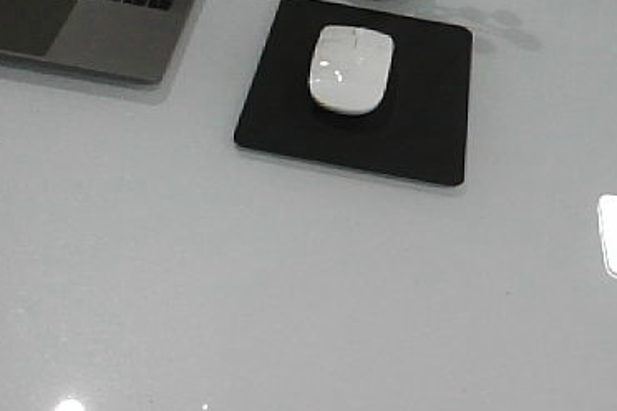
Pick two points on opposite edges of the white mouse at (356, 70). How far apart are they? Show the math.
True size ~ 5.7 cm
Edge pixels: (312, 62), (387, 77)
Size in pixels = sqrt((387 - 312)**2 + (77 - 62)**2) = 76 px
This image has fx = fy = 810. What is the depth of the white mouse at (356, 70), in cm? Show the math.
Depth = focal length * true size / size in pixels = 810 * 5.7 / 76 = 60.8 cm
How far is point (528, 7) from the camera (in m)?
0.734
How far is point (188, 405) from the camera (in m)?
0.430
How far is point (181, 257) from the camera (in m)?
0.496
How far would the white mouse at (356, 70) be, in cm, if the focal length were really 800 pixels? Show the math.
Depth = focal length * true size / size in pixels = 800 * 5.7 / 76 = 60.0 cm
